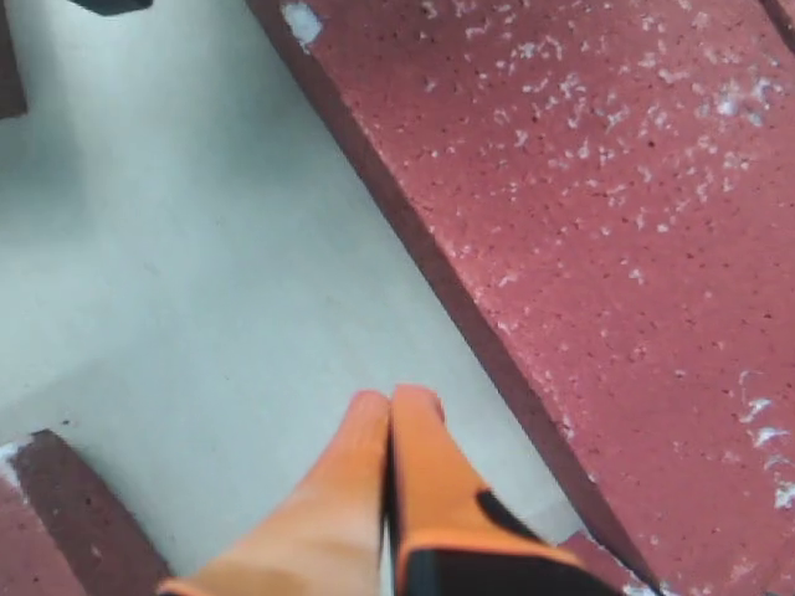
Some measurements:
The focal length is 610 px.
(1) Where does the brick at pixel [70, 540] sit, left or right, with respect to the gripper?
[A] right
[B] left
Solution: B
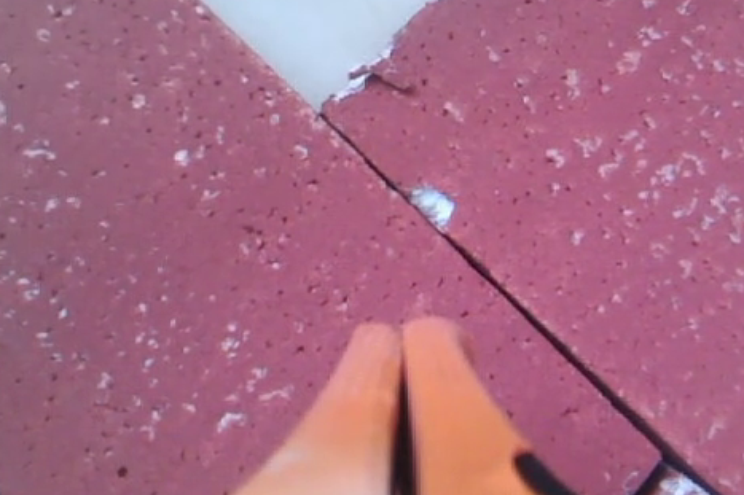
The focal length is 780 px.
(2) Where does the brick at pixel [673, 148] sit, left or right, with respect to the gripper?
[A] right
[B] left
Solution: A
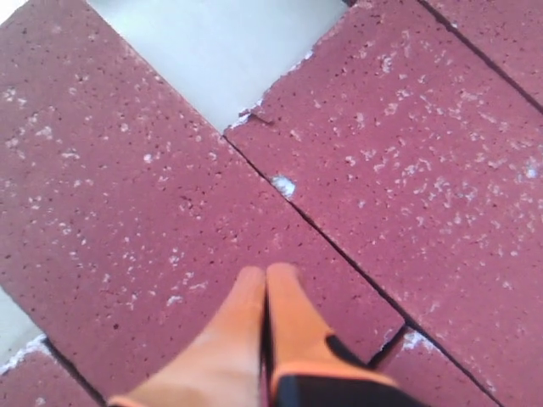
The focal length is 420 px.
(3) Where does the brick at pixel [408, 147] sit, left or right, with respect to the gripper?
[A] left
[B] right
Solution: B
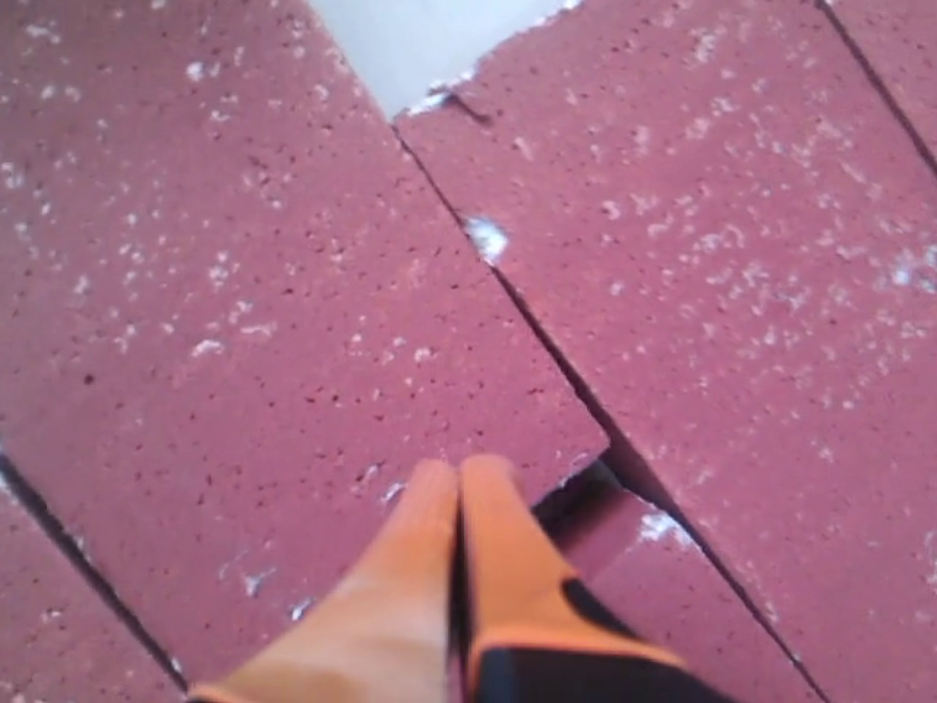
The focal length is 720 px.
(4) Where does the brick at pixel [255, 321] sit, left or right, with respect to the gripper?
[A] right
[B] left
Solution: B
